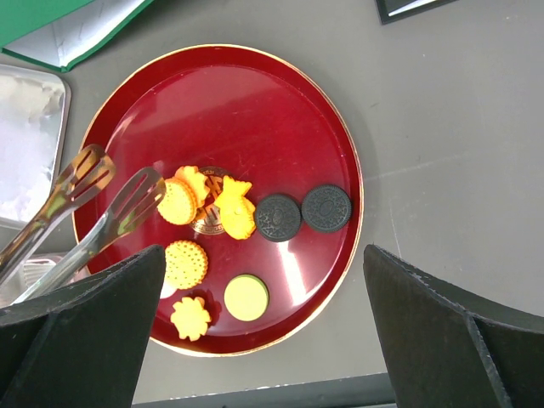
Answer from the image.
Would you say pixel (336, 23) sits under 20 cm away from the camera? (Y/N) N
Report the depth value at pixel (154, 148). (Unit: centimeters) It's roughly 35.8 cm from the lens.
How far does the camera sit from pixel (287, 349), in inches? Roughly 13.0 in.
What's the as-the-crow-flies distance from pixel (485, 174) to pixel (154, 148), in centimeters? About 32.3 cm.
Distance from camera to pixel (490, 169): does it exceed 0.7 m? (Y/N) N
